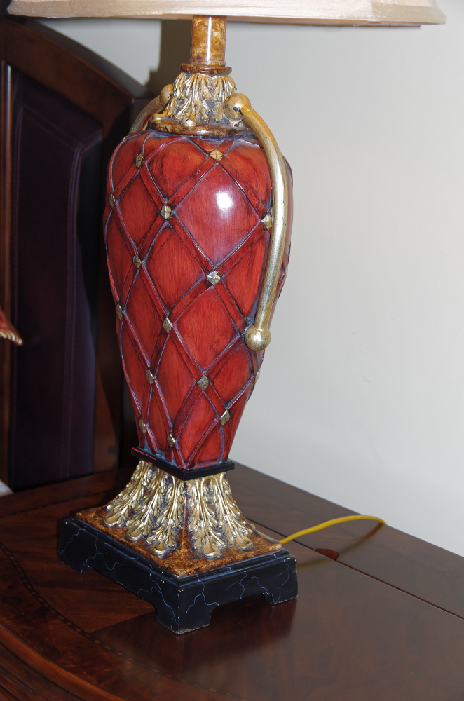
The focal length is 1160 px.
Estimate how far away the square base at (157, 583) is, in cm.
114.6
